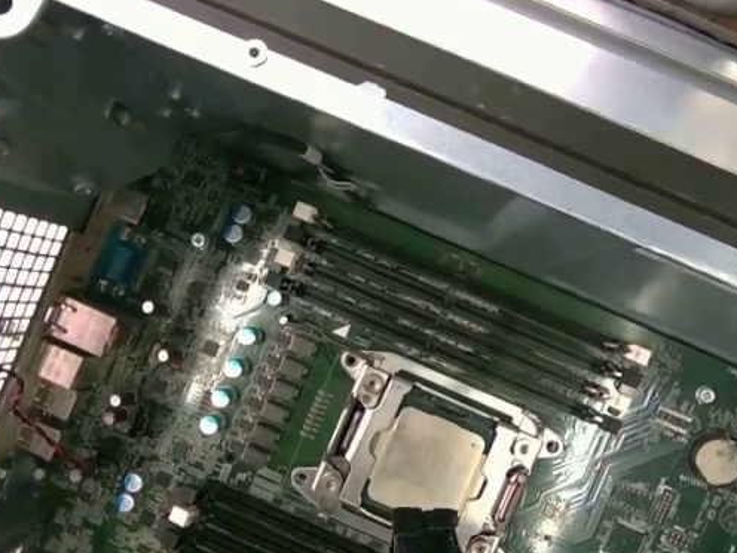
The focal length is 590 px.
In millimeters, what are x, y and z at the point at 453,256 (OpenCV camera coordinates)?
(37, -8, 254)

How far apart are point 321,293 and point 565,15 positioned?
6.96 inches

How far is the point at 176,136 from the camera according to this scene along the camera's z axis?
0.215 meters

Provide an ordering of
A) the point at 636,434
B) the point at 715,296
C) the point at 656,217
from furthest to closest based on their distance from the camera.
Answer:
1. the point at 636,434
2. the point at 715,296
3. the point at 656,217

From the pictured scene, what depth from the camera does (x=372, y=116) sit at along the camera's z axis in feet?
0.358

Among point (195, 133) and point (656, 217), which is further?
point (195, 133)

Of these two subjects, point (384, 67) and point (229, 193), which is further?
point (229, 193)

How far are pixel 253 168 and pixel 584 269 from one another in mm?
145

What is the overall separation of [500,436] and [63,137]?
0.191m

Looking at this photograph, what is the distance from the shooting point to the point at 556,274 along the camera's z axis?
226mm

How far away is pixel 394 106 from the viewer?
0.109 meters

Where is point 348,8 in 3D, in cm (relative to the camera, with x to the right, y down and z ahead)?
(-1.0, -12.9, 29.0)

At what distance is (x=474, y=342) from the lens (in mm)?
251

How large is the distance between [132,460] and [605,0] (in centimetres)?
30.4

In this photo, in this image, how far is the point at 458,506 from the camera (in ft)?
0.791

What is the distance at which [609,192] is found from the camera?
4.19 inches

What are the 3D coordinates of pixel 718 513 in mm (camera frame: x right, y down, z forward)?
(151, 102, 244)

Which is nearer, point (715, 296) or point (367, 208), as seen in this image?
point (715, 296)

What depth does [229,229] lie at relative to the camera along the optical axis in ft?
0.828

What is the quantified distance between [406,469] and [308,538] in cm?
5.3

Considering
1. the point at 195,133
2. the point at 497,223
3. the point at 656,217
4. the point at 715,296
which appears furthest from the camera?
the point at 195,133

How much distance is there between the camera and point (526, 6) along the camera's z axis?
285 millimetres

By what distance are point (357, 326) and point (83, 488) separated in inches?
5.52
